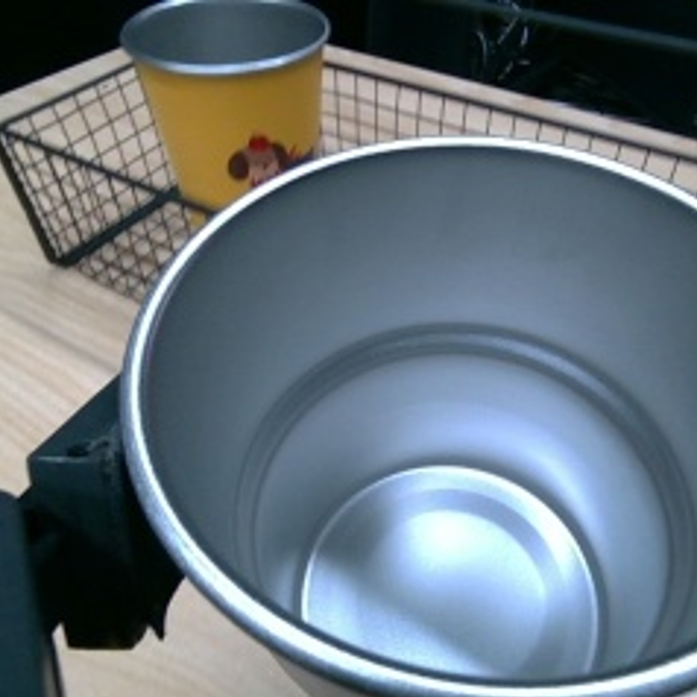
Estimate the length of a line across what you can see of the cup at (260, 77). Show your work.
Real span ≈ 7.4 cm
Edge pixels: (155, 119), (321, 53)
Span in the image = √((321 - 155)² + (119 - 53)²) = 179 px
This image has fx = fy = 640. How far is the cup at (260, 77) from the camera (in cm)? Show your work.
Distance from the camera = focal length × real span / span in the image = 640 × 7.4 / 179 = 26.5 cm
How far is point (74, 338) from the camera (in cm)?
29.5
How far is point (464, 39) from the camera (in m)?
1.405
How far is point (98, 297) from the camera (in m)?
0.316
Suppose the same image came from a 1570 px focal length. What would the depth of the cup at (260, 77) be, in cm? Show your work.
Distance from the camera = focal length × real span / span in the image = 1570 × 7.4 / 179 = 64.9 cm
